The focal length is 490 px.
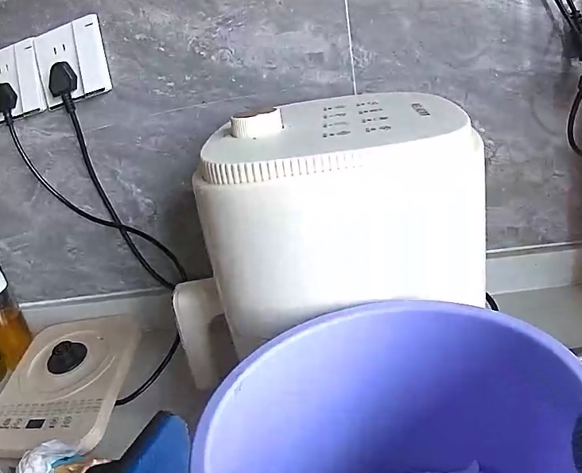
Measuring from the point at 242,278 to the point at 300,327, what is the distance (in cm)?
5.5

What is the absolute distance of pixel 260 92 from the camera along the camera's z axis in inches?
19.23

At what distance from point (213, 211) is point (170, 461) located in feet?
0.69

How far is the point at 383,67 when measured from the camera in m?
0.47

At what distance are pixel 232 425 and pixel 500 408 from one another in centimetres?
15.5

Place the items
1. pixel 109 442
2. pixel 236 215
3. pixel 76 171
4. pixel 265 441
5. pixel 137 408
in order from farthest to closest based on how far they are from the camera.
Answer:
pixel 76 171, pixel 137 408, pixel 109 442, pixel 236 215, pixel 265 441

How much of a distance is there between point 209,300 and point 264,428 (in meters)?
0.17

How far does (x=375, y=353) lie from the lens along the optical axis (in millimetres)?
288

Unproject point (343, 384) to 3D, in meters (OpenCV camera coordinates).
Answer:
(0.031, 0.092, 0.293)

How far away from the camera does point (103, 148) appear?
527 mm

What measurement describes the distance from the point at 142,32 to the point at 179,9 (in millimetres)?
46

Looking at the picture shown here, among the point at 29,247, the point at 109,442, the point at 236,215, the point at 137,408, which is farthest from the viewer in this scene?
the point at 29,247

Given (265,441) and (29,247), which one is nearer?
(265,441)

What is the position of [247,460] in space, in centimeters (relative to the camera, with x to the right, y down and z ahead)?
(-2.7, 11.8, 24.2)

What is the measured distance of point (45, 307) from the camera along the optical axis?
624 mm

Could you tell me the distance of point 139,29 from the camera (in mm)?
468

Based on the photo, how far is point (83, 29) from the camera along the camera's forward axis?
0.46 meters

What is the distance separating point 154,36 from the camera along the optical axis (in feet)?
1.54

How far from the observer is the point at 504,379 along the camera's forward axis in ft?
0.82

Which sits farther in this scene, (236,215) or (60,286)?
(60,286)

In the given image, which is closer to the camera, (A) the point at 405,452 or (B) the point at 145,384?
(A) the point at 405,452

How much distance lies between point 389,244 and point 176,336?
36.2 cm

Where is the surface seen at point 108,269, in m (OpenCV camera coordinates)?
(-0.235, 0.038, 0.596)
